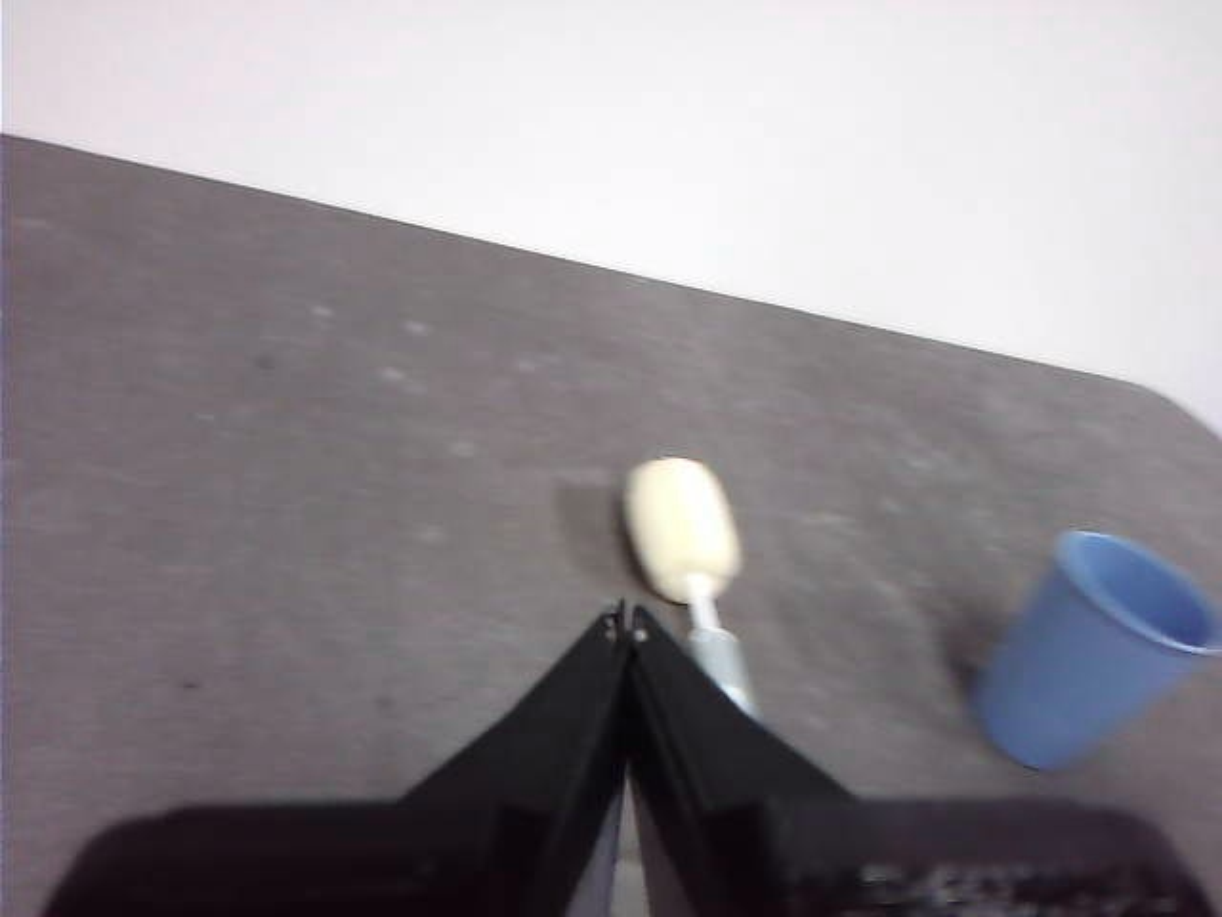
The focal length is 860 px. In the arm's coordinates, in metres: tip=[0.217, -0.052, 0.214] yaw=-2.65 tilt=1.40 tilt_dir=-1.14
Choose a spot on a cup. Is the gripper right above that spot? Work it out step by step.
Cup: pixel (1093, 648)
Where the gripper would land: below the picture
Offset right in the picture ≈ 0.268 m
Offset up in the picture ≈ 0.201 m
Picture right, in the arm's axes = (cos(yaw), sin(yaw)) = (cos(-2.65), sin(-2.65)) = (-0.882, -0.472)
Picture up, in the arm's axes = (-sin(yaw), cos(yaw)) = (0.472, -0.882)
Move = offset right × picture right + offset up × picture up = 0.268 × (-0.882, -0.472) + 0.201 × (0.472, -0.882) = (-0.142, -0.304) m
New position = tip + move = (0.217, -0.052) + (-0.142, -0.304) = (0.075, -0.356) m
Length of the move = √((-0.142)² + (-0.304)²) = 0.336 m
Lined up (within 0.02 m)? 0.336 ≥ 0.02, so no
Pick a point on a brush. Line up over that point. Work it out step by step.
Brush: pixel (686, 537)
Where the gripper would land: below the picture
Offset right in the picture ≈ 0.086 m
Offset up in the picture ≈ 0.262 m
Picture right, in the arm's axes = (cos(yaw), sin(yaw)) = (cos(-2.65), sin(-2.65)) = (-0.882, -0.472)
Picture up, in the arm's axes = (-sin(yaw), cos(yaw)) = (0.472, -0.882)
Move = offset right × picture right + offset up × picture up = 0.086 × (-0.882, -0.472) + 0.262 × (0.472, -0.882) = (0.048, -0.272) m
New position = tip + move = (0.217, -0.052) + (0.048, -0.272) = (0.265, -0.324) m
Length of the move = √(0.048² + (-0.272)²) = 0.276 m
Lined up already (within 0.02 m)? 0.276 ≥ 0.02, so no
